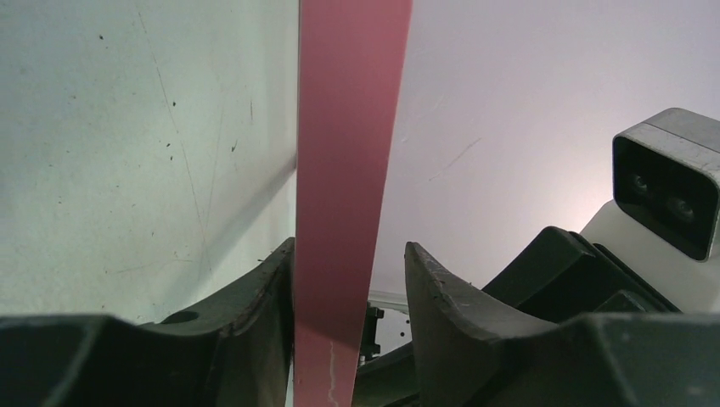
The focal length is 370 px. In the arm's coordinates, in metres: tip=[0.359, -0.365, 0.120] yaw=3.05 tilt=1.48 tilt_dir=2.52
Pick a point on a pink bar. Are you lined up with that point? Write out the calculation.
Pink bar: pixel (353, 31)
Spot straight below the gripper: (358, 248)
Gap right in the picture ~ 0.036 m
Gap up in the picture ~ 0.090 m
Picture right, in the arm's axes = (cos(yaw), sin(yaw)) = (cos(3.05), sin(3.05)) = (-0.996, 0.091)
Picture up, in the arm's axes = (-sin(yaw), cos(yaw)) = (-0.091, -0.996)
Move = gap right * picture right + gap up * picture up = 0.036 * (-0.996, 0.091) + 0.090 * (-0.091, -0.996) = (-0.044, -0.086) m
Target = tip + move = (0.359, -0.365) + (-0.044, -0.086) = (0.315, -0.451) m
Distance to move = sqrt((-0.044)**2 + (-0.086)**2) = 0.097 m
Lined up (within 0.02 m)? 0.097 >= 0.02, so no
